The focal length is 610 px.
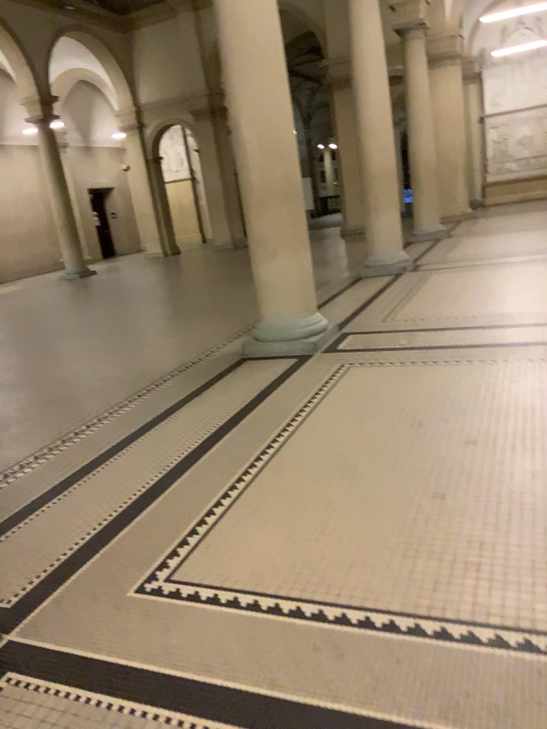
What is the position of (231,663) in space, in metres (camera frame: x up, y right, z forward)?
(-0.93, -0.13, 1.83)

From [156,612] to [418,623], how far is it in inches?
35.2

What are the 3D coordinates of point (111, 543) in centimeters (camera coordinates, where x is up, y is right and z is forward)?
(-81, -69, 260)

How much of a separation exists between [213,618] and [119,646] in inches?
12.4

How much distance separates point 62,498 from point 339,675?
188 cm

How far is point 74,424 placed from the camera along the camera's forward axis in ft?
13.9

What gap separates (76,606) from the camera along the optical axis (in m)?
2.21

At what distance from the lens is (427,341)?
4.86 m

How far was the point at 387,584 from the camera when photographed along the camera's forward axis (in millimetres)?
2084

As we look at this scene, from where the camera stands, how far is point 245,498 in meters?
2.82

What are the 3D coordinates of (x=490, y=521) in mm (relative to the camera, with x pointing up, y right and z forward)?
(-643, 850, 2365)

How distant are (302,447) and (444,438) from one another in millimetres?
749

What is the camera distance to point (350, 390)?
4055 mm

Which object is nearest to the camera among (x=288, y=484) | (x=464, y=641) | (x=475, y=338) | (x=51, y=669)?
(x=464, y=641)

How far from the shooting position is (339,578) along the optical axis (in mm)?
2154

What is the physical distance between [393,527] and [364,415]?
1.22 m

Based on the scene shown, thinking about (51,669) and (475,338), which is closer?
(51,669)

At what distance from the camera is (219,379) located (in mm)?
4785

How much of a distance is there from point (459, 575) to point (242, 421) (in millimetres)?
1952

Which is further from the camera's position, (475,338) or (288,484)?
(475,338)

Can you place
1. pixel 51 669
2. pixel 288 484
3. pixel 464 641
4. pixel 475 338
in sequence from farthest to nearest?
pixel 475 338, pixel 288 484, pixel 51 669, pixel 464 641

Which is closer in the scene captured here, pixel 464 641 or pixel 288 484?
pixel 464 641

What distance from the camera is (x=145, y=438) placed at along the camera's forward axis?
3.78 metres
